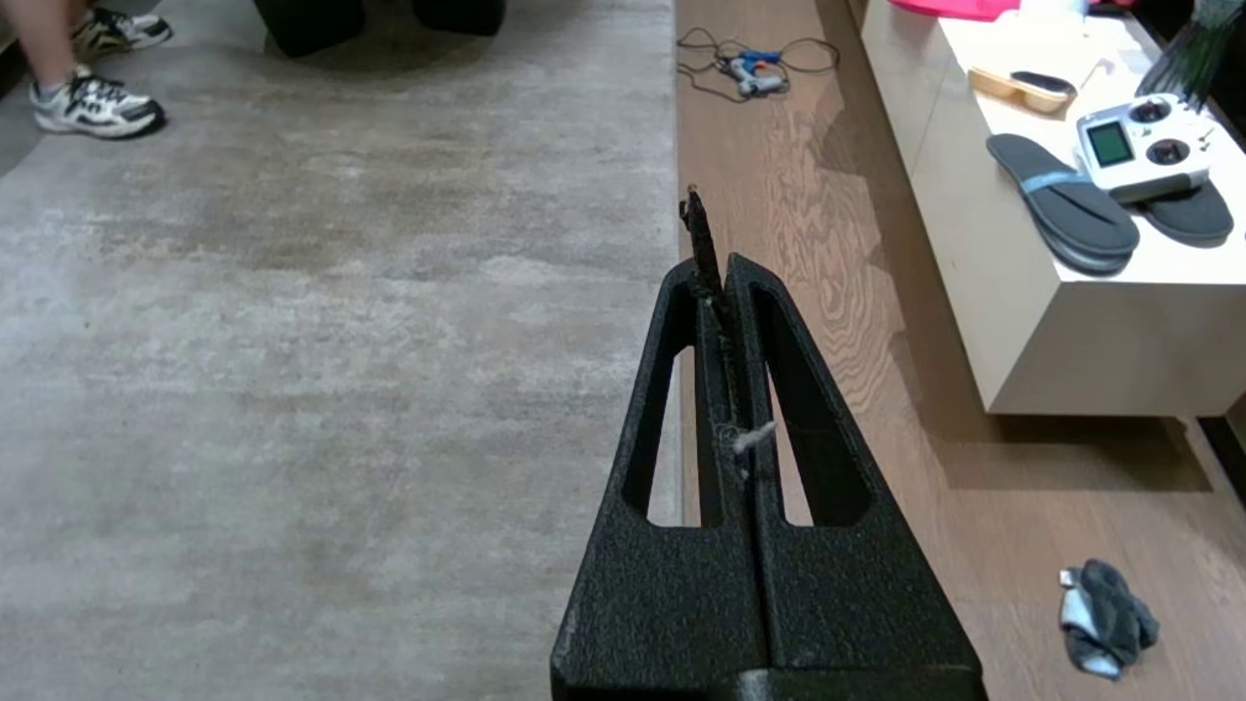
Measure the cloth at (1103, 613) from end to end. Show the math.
True size ≈ 11.3 cm
Edge pixels: (1066, 643), (1131, 592)
Apparent size = √((1131 - 1066)² + (643 - 592)²) = 83 px
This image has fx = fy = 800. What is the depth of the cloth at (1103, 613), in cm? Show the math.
Distance from the camera = focal length × true size / apparent size = 800 × 11.3 / 83 = 108.9 cm
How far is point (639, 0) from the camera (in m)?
2.270
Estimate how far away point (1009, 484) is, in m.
1.277
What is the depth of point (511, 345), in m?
1.434
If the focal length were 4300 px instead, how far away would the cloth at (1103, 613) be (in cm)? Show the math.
Distance from the camera = focal length × true size / apparent size = 4300 × 11.3 / 83 = 585.4 cm
